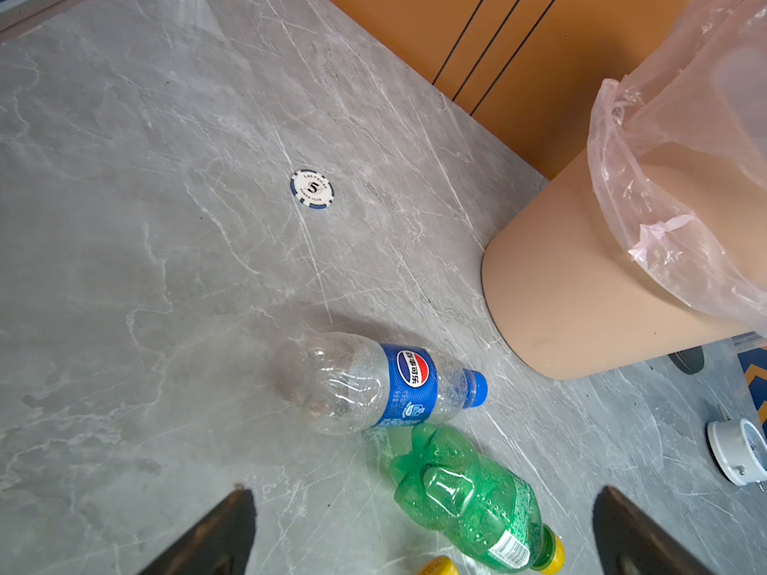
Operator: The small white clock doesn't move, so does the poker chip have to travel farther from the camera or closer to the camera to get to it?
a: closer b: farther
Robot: b
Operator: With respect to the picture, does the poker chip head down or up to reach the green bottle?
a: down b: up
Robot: a
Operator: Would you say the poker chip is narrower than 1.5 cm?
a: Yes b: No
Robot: b
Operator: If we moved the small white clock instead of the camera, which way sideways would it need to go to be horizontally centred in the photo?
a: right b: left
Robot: b
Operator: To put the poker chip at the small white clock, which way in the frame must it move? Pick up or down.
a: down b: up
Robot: a
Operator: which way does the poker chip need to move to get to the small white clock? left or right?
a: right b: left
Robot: a
